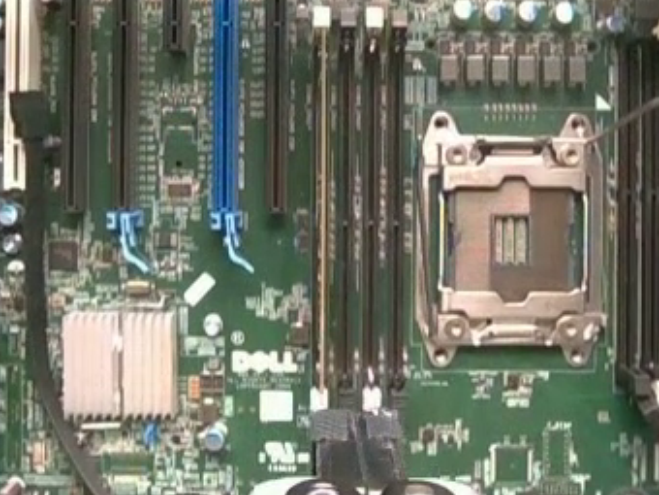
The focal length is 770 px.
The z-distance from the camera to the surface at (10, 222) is 12.0 inches.
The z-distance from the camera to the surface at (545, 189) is 12.3 inches.
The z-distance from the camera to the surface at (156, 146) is 12.2 inches.
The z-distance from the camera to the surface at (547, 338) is 12.4 inches.
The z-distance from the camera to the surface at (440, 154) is 12.2 inches.
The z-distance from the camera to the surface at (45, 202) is 12.2 inches.
